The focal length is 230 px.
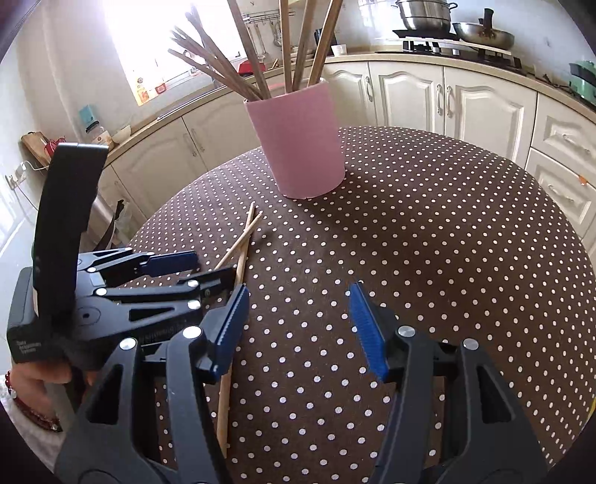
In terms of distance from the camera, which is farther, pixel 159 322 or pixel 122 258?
pixel 122 258

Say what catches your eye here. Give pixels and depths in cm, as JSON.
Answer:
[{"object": "crossed chopsticks", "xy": [244, 242], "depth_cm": 20.9}]

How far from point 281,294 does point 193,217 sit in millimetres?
177

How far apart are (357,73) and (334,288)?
49.51 inches

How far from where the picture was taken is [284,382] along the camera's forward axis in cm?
11.6

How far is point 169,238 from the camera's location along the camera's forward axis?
25.5cm

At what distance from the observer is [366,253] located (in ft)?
0.560

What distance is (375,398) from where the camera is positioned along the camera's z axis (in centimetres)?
9.6

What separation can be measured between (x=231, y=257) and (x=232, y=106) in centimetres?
112.4

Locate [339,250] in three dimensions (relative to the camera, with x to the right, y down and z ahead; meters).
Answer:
(0.032, 0.016, 0.180)

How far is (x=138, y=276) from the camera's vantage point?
156 millimetres

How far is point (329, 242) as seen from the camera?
0.618 ft

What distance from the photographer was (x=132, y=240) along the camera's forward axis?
284mm

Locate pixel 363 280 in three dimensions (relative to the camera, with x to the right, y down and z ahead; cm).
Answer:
(4.5, 3.6, 15.4)

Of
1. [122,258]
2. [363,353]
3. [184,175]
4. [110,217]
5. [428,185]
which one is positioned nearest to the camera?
[363,353]

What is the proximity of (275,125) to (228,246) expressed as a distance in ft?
0.400

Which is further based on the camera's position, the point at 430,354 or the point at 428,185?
the point at 428,185

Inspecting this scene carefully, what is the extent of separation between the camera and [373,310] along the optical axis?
9.0 cm
